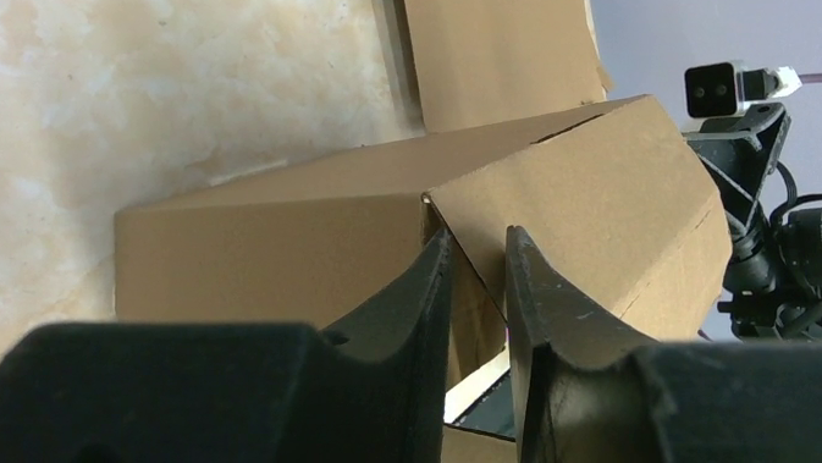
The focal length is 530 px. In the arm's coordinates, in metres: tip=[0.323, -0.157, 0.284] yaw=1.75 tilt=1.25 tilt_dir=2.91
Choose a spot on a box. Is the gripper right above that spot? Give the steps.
Box: at (276, 246)
Spot straight below the gripper: (474, 238)
Error right in the picture ≈ -0.011 m
Error up in the picture ≈ 0.000 m
Picture right, in the arm's axes = (cos(yaw), sin(yaw)) = (cos(1.75), sin(1.75)) = (-0.178, 0.984)
Picture up, in the arm's axes = (-sin(yaw), cos(yaw)) = (-0.984, -0.178)
Move = error right · picture right + error up · picture up = -0.011 · (-0.178, 0.984) + 0.000 · (-0.984, -0.178) = (0.002, -0.011) m
Goal = tip + move = (0.323, -0.157) + (0.002, -0.011) = (0.325, -0.168) m
Distance to move = √(0.002² + (-0.011)²) = 0.011 m
Lined up (within 0.02 m)? 0.011 < 0.02, so yes
